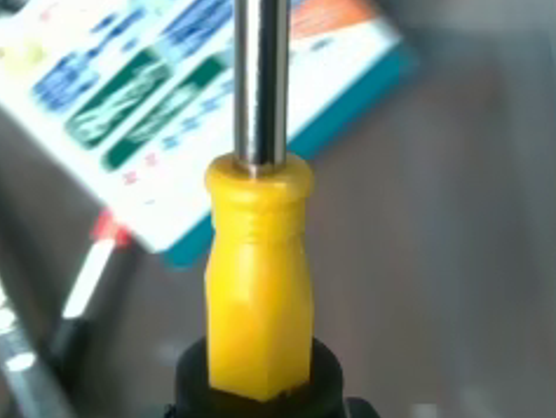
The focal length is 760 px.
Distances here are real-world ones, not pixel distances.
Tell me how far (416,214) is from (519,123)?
0.138ft

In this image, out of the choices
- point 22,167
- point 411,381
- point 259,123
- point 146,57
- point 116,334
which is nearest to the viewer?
point 259,123

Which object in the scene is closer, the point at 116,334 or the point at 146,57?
the point at 146,57

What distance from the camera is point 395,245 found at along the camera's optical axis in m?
0.242

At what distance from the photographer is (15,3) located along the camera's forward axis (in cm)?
16.6

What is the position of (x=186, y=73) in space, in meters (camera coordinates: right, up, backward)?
(-0.021, 0.031, -0.173)

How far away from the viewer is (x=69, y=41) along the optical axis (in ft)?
0.556

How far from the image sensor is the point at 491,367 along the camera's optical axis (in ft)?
0.859

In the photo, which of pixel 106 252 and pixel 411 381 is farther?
pixel 411 381

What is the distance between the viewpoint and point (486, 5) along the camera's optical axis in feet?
0.736

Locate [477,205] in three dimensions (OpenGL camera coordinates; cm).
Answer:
(6.2, 0.1, -24.3)

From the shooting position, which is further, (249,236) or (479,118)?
(479,118)

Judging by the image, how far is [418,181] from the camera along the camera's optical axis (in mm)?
237

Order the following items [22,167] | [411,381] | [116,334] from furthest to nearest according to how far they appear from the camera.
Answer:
[411,381]
[116,334]
[22,167]

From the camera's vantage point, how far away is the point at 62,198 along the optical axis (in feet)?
0.717

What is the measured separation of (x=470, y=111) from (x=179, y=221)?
0.332 feet

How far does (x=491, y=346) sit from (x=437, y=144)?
74 mm

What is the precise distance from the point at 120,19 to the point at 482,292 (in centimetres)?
14.9

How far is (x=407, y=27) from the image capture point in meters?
0.222

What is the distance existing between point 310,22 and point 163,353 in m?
0.117

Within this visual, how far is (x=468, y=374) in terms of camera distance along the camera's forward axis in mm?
261

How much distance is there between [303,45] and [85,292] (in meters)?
0.103

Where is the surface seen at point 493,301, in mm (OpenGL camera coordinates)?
(70, -30, -254)
